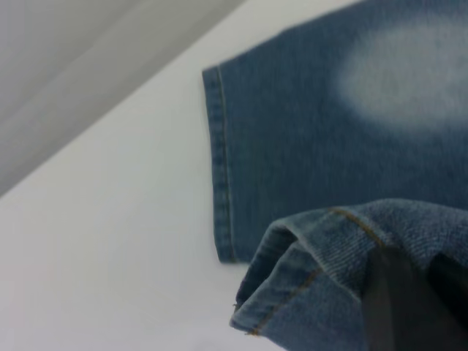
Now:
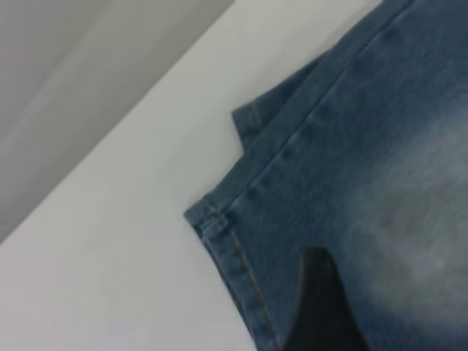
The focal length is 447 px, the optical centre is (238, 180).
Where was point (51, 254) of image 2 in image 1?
[53, 202]
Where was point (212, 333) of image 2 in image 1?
[184, 259]
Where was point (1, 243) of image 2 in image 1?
[7, 195]
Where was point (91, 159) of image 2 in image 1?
[97, 129]
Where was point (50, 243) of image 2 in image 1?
[52, 194]
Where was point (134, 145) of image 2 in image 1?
[135, 119]
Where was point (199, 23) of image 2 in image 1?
[195, 35]
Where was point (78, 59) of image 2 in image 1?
[97, 52]
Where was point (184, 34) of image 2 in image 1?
[183, 42]
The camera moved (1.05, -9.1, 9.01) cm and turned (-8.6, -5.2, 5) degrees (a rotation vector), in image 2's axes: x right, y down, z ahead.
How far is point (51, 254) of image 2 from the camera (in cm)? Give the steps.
Match in image 1: (53, 202)
Lens distortion: small
Without the rotation = (53, 202) rotated by (8.6, 5.2, -5) degrees = (98, 149)
Disparity in y = 149 - 254 = -105 px
Pixels from centre = 149 - 180 = -31 px
Depth = (focal length * move down - pixels from centre * move ahead) / disparity = (447 * (-9.1) - (-31) * 9.01) / (-105) = (-4067.7 - (-279.31)) / (-105) = -3788.39 / (-105) = 36.1 cm
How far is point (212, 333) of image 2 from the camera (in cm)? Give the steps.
Match in image 1: (184, 259)
Lens distortion: small
Without the rotation = (184, 259) rotated by (8.6, 5.2, -5) degrees = (229, 193)
Disparity in y = 193 - 333 = -140 px
Pixels from centre = 193 - 180 = 13 px
Depth = (focal length * move down - pixels from centre * move ahead) / disparity = (447 * (-9.1) - 13 * 9.01) / (-140) = (-4067.7 - 117.13) / (-140) = -4184.83 / (-140) = 29.9 cm
